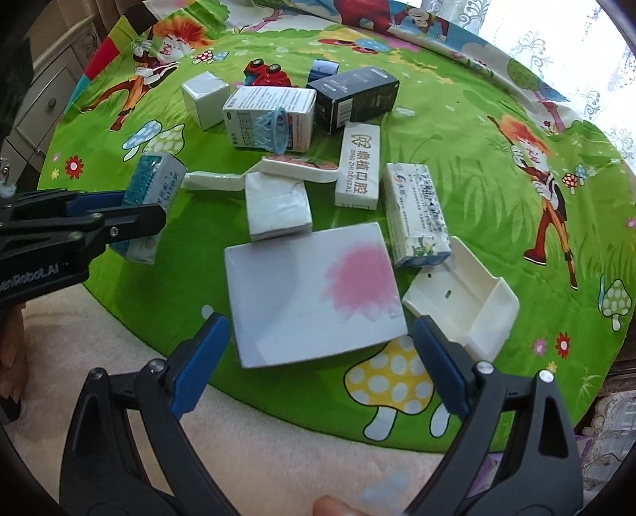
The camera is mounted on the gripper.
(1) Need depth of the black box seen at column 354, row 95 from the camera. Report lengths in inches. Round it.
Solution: 7 in
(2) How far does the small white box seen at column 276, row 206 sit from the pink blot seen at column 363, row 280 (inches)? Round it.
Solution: 2 in
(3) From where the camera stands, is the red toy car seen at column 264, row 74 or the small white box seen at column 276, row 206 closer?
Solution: The small white box
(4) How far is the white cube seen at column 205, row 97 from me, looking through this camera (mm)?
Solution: 165 mm
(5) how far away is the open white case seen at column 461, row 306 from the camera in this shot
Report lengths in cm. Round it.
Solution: 15 cm
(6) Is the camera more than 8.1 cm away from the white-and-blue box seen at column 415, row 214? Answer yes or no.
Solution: Yes
